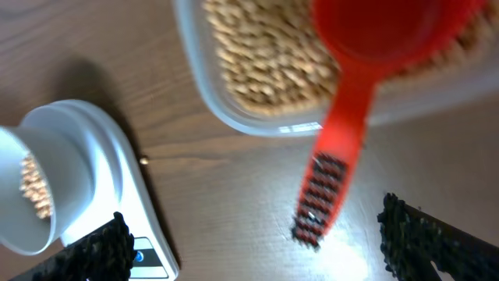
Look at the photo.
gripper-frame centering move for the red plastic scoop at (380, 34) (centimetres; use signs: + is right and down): [6.5, -6.7]
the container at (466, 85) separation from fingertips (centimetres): 11.3
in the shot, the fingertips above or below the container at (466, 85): below
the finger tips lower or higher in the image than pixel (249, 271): higher
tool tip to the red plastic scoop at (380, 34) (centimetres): 11.2
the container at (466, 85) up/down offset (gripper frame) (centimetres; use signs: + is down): -4.7
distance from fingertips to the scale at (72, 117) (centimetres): 22.6
